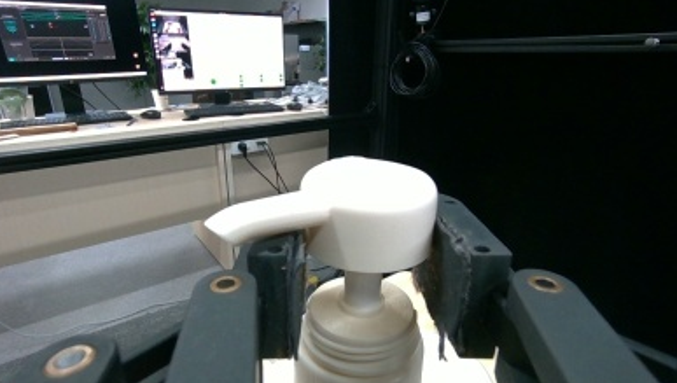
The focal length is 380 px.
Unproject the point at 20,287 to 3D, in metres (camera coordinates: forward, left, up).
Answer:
(1.671, 1.449, -0.438)

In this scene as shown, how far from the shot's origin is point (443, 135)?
1300 millimetres

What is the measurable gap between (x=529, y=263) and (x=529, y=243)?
62 millimetres

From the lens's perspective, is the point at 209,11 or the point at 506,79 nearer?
the point at 506,79

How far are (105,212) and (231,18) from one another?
984 millimetres

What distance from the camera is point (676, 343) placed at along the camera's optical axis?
3.077 feet

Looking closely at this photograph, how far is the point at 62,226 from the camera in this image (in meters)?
1.310

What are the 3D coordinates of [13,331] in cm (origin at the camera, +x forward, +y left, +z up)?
(141.3, 125.3, -53.9)

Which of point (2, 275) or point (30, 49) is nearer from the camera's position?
point (30, 49)

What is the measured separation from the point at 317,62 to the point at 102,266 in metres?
3.883

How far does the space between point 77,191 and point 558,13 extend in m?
1.586

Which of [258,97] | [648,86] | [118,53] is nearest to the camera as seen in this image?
[648,86]

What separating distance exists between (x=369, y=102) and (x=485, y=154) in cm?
45.5

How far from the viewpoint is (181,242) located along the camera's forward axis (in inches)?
83.39

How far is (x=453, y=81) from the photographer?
1.230 metres

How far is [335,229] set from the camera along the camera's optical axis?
85 mm

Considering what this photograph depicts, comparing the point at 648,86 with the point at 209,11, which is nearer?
the point at 648,86

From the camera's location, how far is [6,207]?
3.922ft

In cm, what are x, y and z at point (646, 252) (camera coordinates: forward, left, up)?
(94.8, -76.1, -15.2)

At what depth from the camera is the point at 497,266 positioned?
0.076 metres

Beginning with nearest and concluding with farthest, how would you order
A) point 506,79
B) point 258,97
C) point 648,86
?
1. point 648,86
2. point 506,79
3. point 258,97

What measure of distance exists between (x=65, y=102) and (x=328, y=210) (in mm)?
1947

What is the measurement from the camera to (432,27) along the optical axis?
47.70 inches
